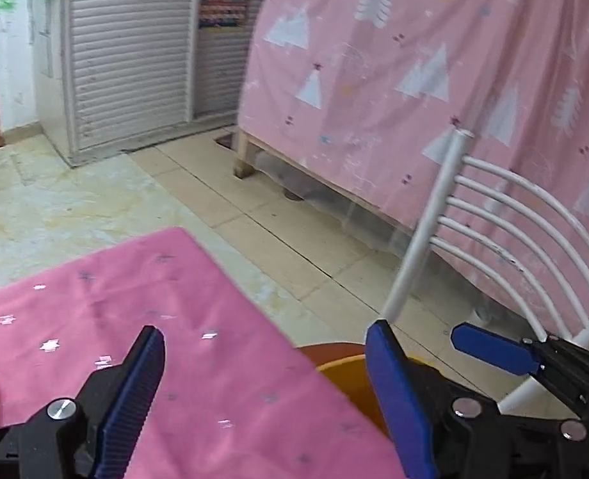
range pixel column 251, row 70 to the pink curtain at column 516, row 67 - 1.10 meters
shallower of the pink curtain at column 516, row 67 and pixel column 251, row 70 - the pink curtain at column 516, row 67
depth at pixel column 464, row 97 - 1.16 meters
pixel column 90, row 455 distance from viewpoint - 0.06 meters
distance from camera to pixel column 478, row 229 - 1.19 meters
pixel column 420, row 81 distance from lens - 1.25 meters
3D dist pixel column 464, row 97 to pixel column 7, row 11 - 2.28 meters
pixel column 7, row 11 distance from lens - 1.45 meters
